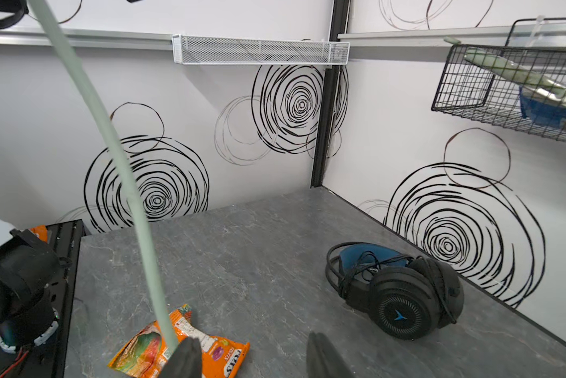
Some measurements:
To protect a centred gripper from the orange snack packet at (142, 357), on which side should a bumper pad go, right or left?
Answer: left
If the black headphones got shoved away from the orange snack packet at (142, 357), would it move to the right from the camera's view?
Answer: yes
Is the strip of image to the left of the black headphones narrower than the strip to its right?
Answer: no
